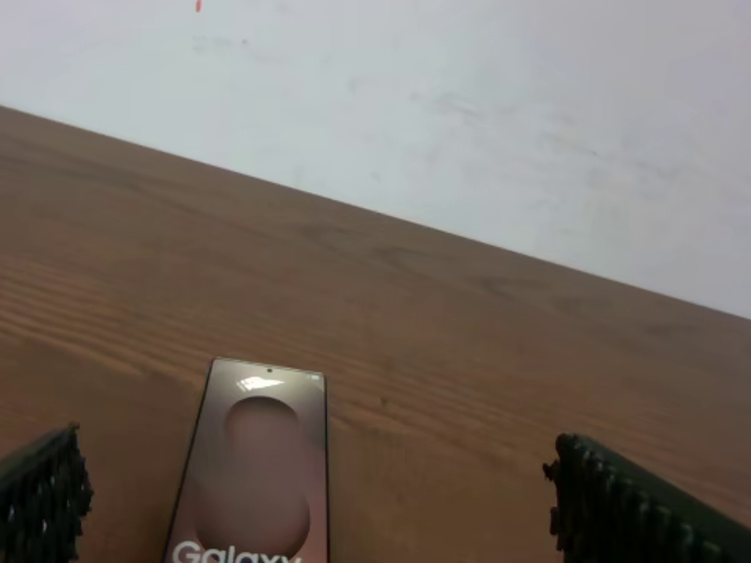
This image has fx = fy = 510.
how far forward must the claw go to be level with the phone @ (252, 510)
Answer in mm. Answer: 103
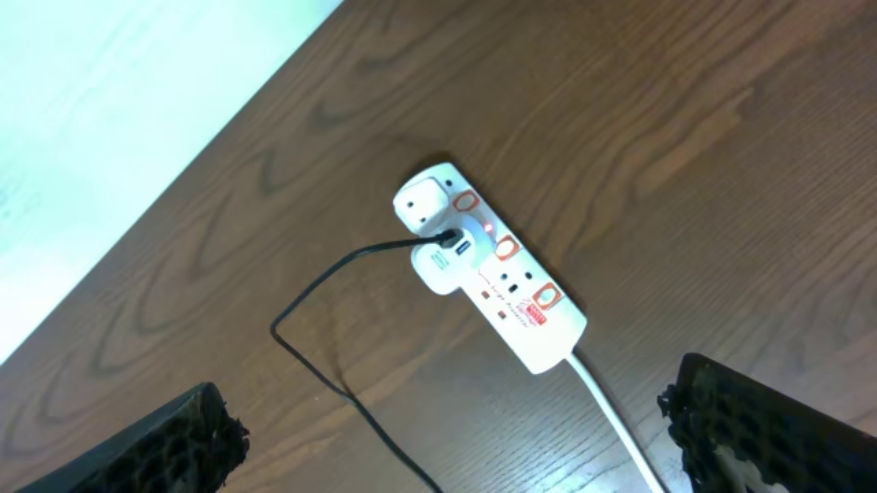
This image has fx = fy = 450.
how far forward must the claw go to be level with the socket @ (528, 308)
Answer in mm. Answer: 254
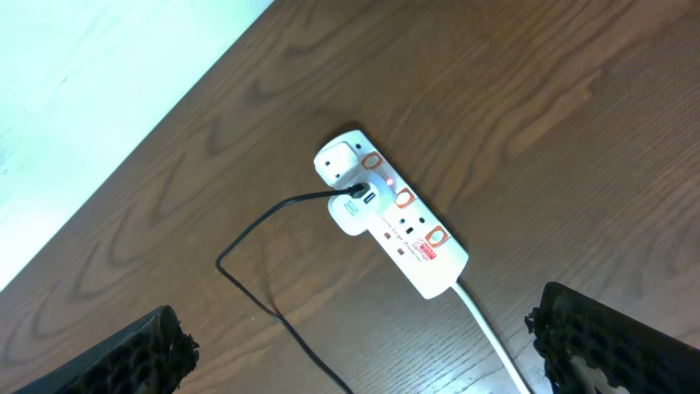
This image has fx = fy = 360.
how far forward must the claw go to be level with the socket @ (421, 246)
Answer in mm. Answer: 254
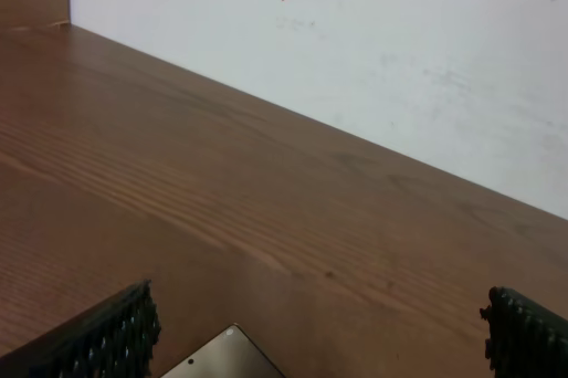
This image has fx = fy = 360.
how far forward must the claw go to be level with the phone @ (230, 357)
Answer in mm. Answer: 93
